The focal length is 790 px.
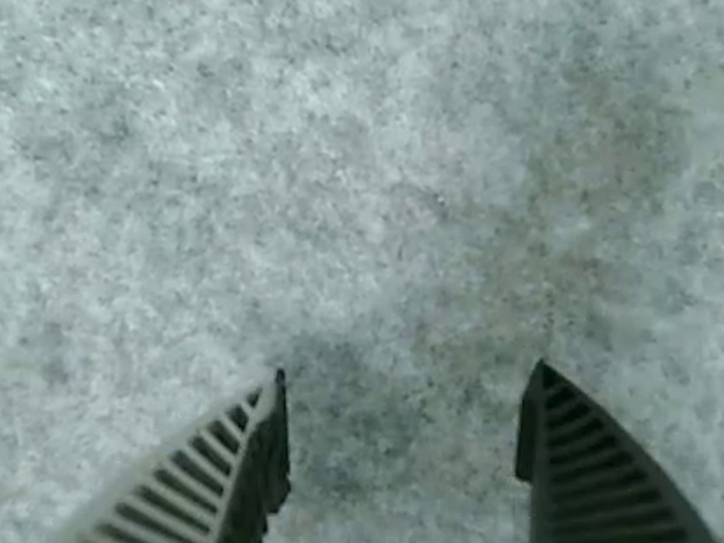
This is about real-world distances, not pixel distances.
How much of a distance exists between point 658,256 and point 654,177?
1.6 cm

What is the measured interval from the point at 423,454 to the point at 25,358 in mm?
73

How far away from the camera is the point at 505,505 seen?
0.499 ft

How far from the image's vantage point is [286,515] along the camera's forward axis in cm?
14.4

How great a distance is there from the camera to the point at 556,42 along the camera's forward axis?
0.15 meters

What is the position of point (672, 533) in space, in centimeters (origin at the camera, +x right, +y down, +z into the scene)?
(3.4, 2.9, 8.8)

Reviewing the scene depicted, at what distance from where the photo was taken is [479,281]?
0.15m

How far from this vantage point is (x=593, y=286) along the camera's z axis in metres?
0.16

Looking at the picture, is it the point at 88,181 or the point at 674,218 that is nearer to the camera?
the point at 88,181

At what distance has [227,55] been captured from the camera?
142 mm

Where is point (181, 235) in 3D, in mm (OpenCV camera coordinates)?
(-32, -6, 140)

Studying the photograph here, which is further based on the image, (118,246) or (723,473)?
(723,473)

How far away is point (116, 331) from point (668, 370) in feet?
0.35

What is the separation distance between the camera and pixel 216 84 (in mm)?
141

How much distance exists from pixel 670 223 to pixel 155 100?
4.05 inches

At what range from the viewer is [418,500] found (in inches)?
5.85

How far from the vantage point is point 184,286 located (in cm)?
14.0

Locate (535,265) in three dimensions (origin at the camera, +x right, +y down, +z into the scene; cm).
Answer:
(3.4, -0.1, 15.3)

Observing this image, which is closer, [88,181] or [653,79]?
[88,181]

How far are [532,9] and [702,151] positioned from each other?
1.79 inches
